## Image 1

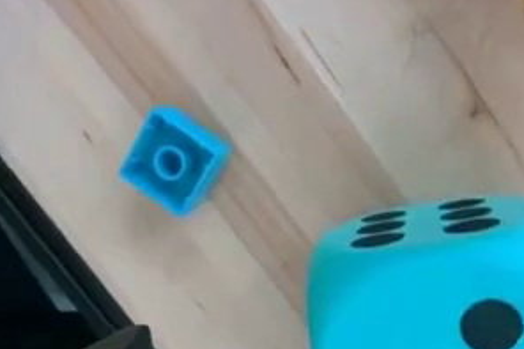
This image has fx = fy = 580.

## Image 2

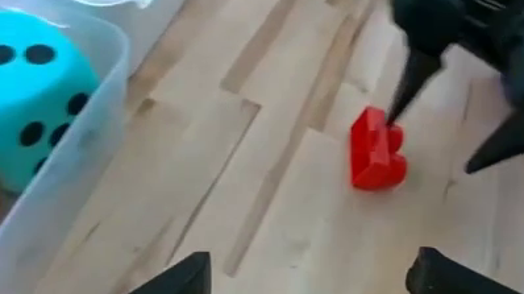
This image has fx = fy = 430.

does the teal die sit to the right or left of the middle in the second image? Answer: left
